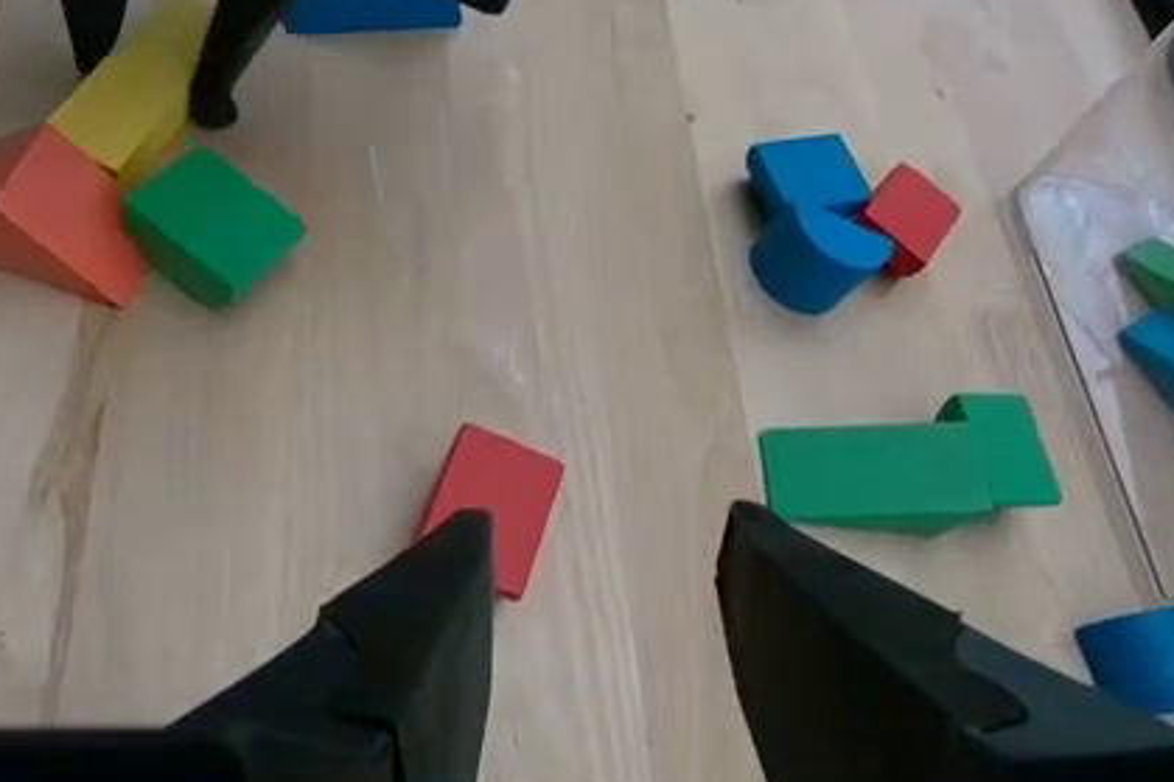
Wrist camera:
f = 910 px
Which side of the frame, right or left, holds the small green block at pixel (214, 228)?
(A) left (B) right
A
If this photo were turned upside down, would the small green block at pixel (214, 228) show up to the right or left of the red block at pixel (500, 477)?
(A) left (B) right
B
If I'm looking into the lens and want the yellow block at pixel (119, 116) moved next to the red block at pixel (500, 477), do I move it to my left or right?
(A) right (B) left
B
